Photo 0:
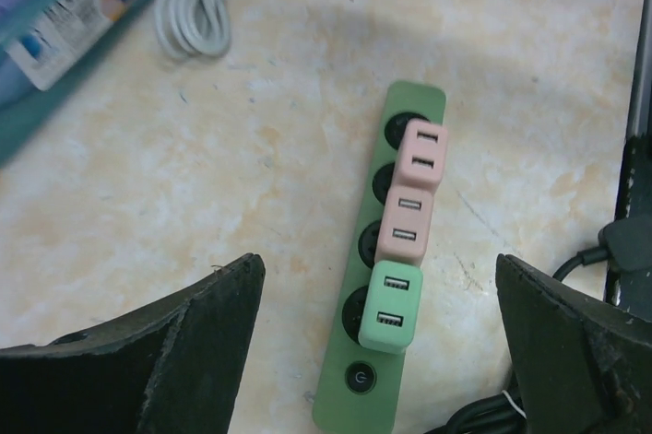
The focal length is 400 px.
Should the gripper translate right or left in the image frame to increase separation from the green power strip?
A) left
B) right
B
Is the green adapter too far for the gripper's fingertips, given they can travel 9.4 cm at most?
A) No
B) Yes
A
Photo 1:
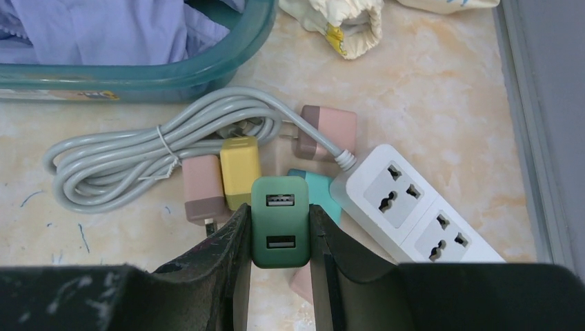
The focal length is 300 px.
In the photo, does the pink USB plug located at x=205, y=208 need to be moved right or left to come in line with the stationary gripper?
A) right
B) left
A
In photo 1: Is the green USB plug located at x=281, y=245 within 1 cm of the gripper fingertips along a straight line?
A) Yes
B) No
B
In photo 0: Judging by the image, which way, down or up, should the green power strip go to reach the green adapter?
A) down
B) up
B
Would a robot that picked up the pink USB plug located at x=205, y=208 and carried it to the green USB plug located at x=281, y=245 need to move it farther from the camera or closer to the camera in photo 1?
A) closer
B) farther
A
